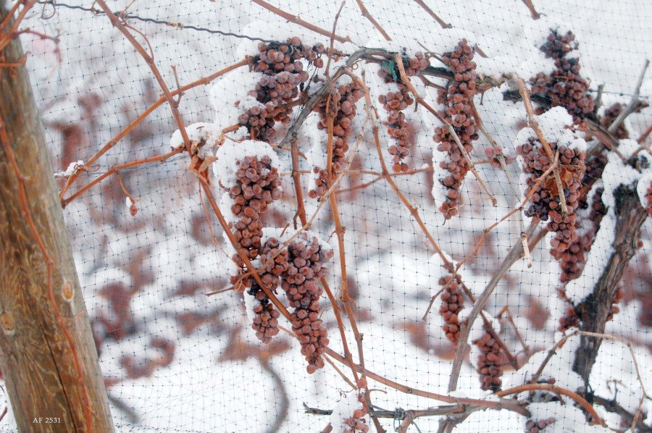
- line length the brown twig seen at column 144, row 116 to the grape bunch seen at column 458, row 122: 0.324 m
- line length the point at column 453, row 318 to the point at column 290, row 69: 0.376 m
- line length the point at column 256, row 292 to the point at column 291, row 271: 0.040 m
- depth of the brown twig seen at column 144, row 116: 0.758 m
